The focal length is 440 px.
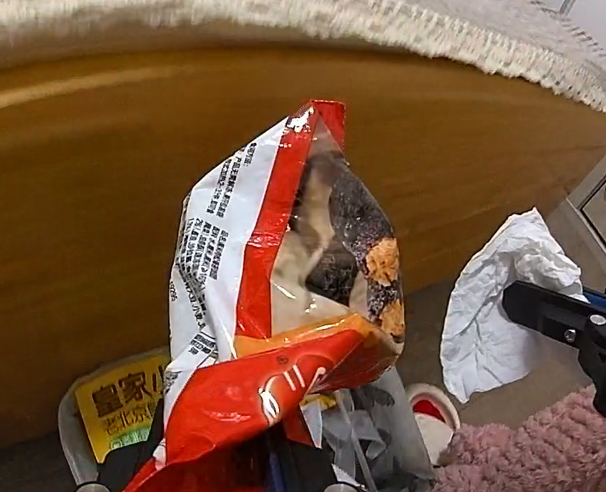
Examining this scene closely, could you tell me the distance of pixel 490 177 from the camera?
0.414 m

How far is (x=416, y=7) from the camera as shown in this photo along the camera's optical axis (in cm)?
21.7

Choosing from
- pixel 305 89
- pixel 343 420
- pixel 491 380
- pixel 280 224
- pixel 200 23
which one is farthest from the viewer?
pixel 343 420

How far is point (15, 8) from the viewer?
10.8 centimetres

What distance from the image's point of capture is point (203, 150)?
187mm

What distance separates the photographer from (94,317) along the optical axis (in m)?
0.244

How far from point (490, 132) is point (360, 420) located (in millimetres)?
272

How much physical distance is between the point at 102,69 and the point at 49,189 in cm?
5.4

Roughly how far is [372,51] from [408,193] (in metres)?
0.157

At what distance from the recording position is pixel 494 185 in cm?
43.9

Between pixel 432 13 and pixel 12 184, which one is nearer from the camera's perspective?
pixel 12 184

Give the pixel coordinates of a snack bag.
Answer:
[277,317]

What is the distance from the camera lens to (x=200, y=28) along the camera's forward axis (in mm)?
147

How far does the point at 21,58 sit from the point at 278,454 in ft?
0.471

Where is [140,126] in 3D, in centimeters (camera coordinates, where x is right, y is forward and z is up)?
(-6.0, 15.6, 4.7)

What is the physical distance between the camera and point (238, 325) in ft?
0.341

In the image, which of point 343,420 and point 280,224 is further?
point 343,420

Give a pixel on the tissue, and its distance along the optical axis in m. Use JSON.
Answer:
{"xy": [499, 317], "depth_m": 0.212}

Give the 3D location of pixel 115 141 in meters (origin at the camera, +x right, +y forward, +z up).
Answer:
(-0.069, 0.155, 0.042)
